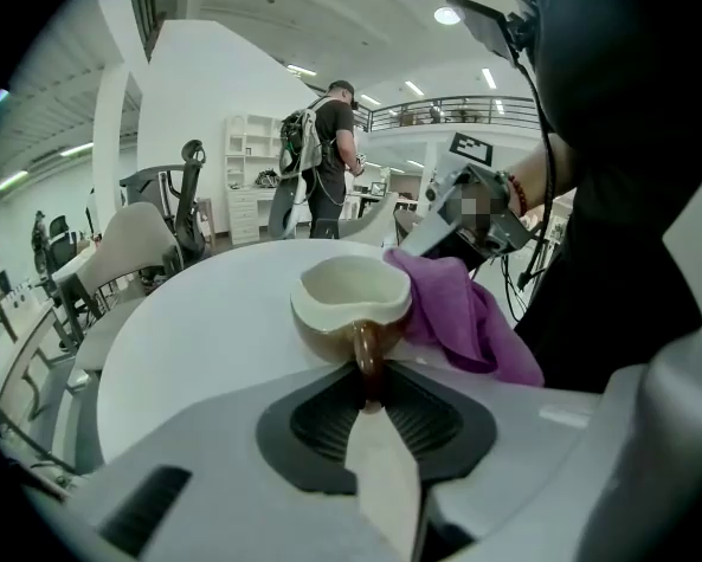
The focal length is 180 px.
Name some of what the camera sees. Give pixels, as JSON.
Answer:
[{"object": "brown mug handle", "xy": [369, 353]}, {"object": "backpack", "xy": [298, 142]}]

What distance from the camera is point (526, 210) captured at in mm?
162

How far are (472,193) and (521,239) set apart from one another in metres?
0.080

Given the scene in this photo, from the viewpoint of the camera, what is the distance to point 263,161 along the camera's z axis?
251.6 cm

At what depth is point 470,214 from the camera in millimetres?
164

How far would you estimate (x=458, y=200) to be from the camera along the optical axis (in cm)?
16.5

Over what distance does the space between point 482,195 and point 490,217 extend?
26 mm

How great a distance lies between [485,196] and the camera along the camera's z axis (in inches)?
6.07

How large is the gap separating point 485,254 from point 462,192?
82 millimetres

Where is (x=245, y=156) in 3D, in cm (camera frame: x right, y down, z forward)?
(-171.7, -195.5, 229.2)

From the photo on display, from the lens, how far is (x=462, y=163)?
15.9 centimetres

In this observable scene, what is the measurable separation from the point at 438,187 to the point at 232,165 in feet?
10.945

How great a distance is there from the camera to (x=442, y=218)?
168mm

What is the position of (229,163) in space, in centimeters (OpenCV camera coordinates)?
(-195.2, -181.1, 222.1)

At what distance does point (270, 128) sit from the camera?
230.4 centimetres
